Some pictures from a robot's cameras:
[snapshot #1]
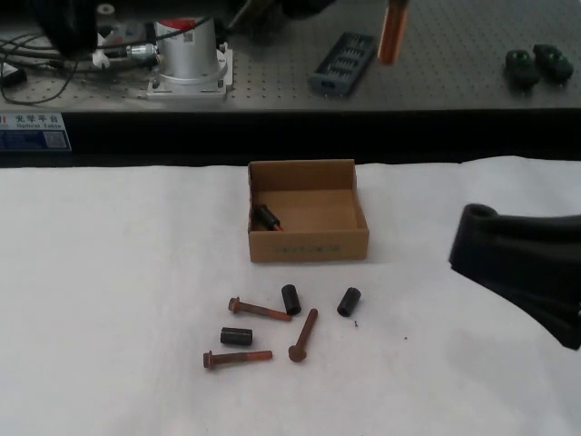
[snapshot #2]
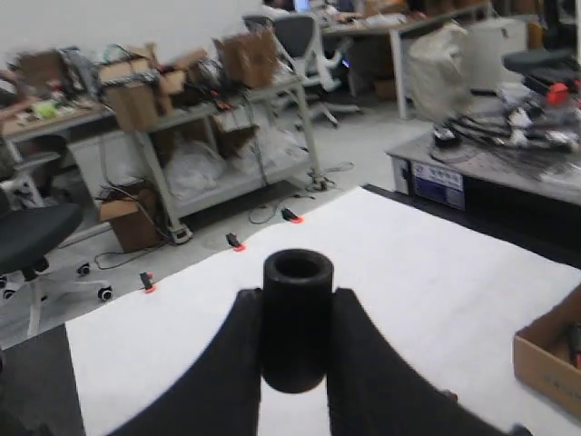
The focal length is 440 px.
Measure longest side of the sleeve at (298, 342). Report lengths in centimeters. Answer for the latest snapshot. Around 3.7 centimetres.
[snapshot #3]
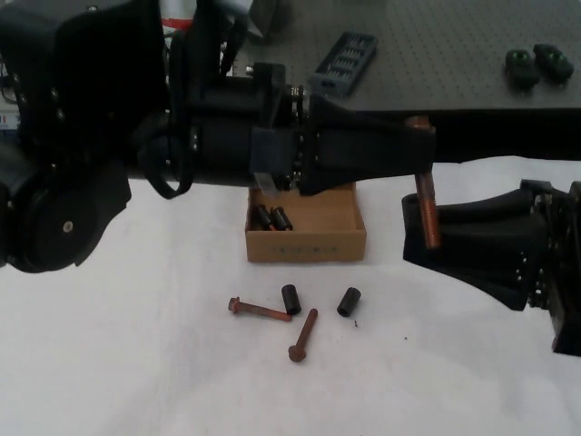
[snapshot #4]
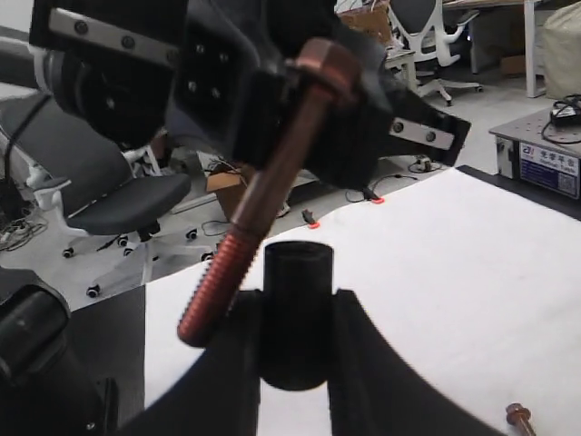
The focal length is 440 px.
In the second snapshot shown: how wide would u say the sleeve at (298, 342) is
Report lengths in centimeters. Around 1.8 centimetres.
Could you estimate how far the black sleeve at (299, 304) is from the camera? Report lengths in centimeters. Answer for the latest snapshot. Around 10.9 centimetres.
